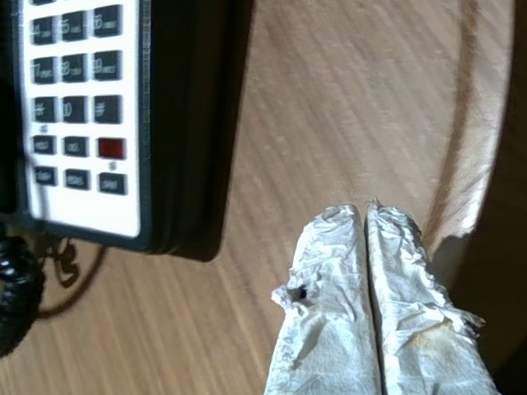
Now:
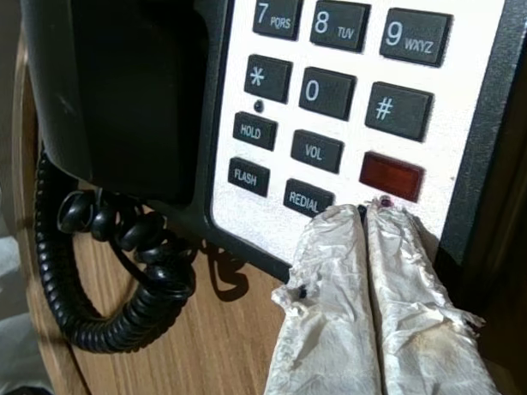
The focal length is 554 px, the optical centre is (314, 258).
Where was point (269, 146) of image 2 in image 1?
[51, 151]
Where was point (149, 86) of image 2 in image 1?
out of view
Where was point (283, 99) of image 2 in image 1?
[54, 121]
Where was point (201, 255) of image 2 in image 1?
[49, 260]
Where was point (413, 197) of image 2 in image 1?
[124, 157]
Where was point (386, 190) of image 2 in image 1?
[109, 158]
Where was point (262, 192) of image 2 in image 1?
[54, 182]
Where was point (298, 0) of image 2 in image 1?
[51, 60]
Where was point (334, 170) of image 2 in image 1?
[85, 155]
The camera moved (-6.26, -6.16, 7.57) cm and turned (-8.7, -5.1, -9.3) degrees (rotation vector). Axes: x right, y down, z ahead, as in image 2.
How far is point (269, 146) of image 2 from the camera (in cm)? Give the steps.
In image 1: (51, 151)
Lens distortion: small
With the camera's turn undone = (51, 151) rotated by (8.7, 5.1, 9.3) degrees = (126, 28)
Parallax in x = 126 - 269 = -143 px
Pixels from centre = 126 - 314 = -188 px
Depth = (focal length · move right - pixels from centre · move ahead) / parallax = (554 · (-6.26) - (-188) · 7.57) / (-143) = (-3468.04 - (-1423.16)) / (-143) = -2044.88 / (-143) = 14.3 cm
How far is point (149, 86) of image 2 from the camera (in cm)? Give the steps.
In image 1: out of view, so can't triangulate
Depth by eye ≈ 14.6 cm
